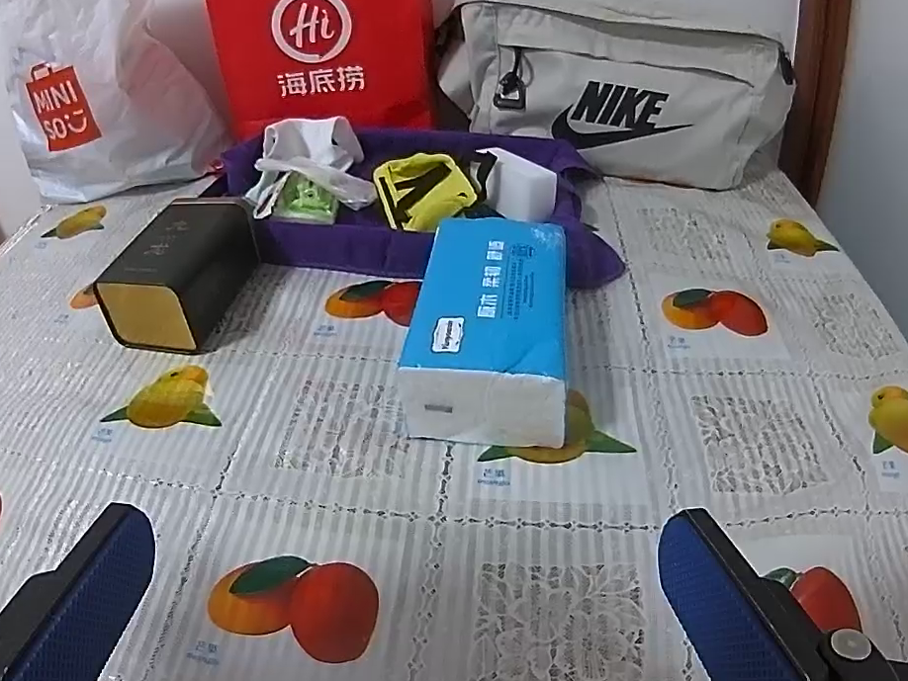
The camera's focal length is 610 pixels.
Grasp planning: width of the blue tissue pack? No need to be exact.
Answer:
8 centimetres.
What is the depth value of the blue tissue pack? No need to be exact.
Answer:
31 centimetres.
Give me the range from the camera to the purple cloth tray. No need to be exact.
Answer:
47 centimetres.
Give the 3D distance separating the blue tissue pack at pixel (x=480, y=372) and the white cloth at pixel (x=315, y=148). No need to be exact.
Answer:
38 centimetres.
